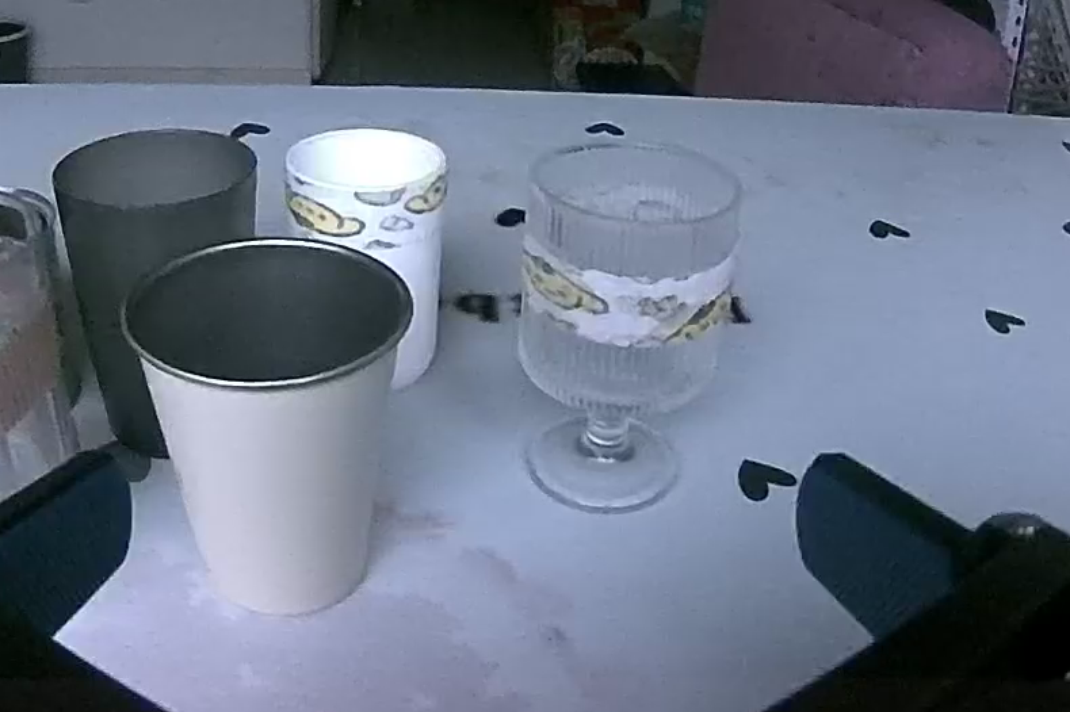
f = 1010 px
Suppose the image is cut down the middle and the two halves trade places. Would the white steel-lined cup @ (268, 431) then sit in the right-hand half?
Yes.

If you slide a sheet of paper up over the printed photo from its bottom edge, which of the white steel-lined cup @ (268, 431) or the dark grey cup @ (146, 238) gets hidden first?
The white steel-lined cup.

